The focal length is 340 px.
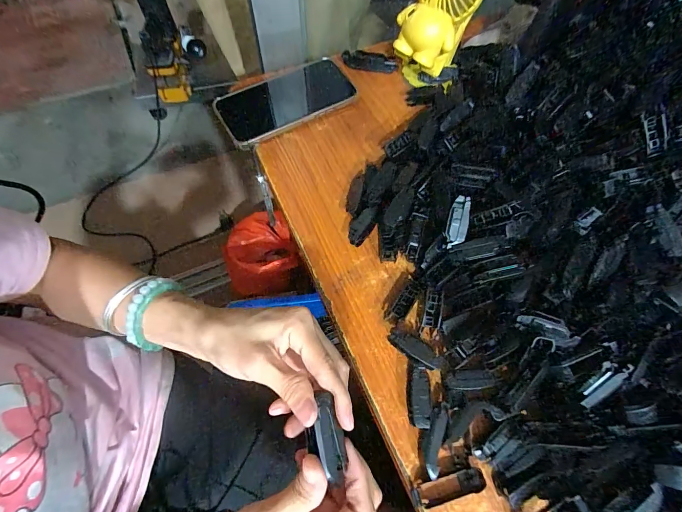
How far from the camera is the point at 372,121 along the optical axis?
41.8 cm

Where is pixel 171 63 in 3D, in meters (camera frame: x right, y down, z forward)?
(-0.522, -0.593, 1.031)

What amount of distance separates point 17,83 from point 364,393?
1.76 meters

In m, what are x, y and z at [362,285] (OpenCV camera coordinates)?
(0.022, 0.029, 0.332)

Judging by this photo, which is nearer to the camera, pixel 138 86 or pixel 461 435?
pixel 461 435

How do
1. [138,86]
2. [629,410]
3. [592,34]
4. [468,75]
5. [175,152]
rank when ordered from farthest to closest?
[138,86] → [175,152] → [468,75] → [592,34] → [629,410]

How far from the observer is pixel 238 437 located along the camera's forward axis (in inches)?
15.97

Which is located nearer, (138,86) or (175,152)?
(175,152)

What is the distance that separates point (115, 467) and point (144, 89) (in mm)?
1439

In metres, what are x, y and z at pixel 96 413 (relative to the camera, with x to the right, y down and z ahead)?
(-0.228, 0.147, 0.313)

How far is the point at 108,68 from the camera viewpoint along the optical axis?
1.40 m

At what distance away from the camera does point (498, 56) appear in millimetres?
418

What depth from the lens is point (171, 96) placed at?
3.470ft

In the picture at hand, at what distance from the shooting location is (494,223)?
293 millimetres

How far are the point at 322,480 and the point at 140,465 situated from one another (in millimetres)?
240

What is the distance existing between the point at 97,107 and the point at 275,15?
1123mm

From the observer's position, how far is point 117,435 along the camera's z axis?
12.70 inches

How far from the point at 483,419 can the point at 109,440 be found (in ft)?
1.12

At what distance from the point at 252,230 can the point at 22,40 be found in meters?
1.46

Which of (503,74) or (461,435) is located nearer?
(461,435)

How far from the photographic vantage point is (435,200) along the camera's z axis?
1.090ft

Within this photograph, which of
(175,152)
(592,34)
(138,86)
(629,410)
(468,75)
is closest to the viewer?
(629,410)

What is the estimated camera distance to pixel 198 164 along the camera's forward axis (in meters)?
1.09
